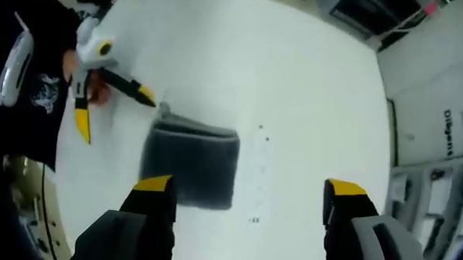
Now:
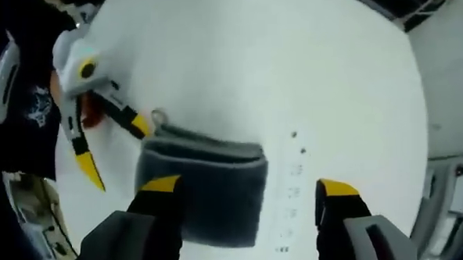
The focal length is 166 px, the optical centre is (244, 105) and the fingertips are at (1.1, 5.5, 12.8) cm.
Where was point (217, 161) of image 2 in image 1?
[204, 134]
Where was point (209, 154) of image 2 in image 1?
[199, 131]
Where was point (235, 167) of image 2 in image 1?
[216, 139]
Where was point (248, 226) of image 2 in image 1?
[225, 189]
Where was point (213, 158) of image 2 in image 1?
[202, 133]
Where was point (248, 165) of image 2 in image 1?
[225, 139]
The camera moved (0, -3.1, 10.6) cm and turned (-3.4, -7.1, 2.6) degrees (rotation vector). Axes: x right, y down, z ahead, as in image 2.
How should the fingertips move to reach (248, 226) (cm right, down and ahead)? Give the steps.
Same point in image 1: (225, 189)
Lens distortion: too large to triangulate
Depth ≈ 17.8 cm
Right of the camera ≈ 0.5 cm
Down from the camera ≈ 16.2 cm
From the fingertips = (right, down, depth) - fingertips = (0.5, 16.2, 17.8) - (1.1, 5.5, 12.8) = (-0.6, 10.7, 5.0) cm
Between the fingers? no
